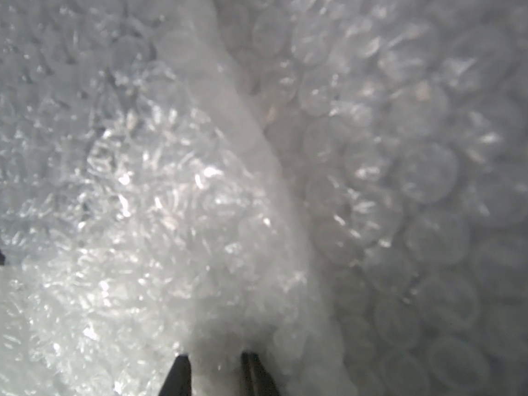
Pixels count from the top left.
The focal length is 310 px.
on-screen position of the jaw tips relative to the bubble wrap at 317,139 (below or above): Below.
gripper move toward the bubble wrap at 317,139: Right: 2 centimeters, then up: 7 centimeters, then forward: 0 centimeters.
